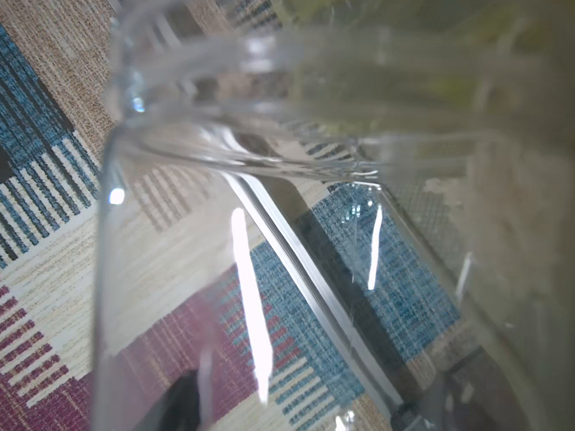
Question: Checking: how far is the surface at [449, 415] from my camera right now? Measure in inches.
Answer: roughly 3.1in

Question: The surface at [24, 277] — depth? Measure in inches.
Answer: roughly 15.3in

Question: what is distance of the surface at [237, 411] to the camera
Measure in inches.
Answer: roughly 14.1in

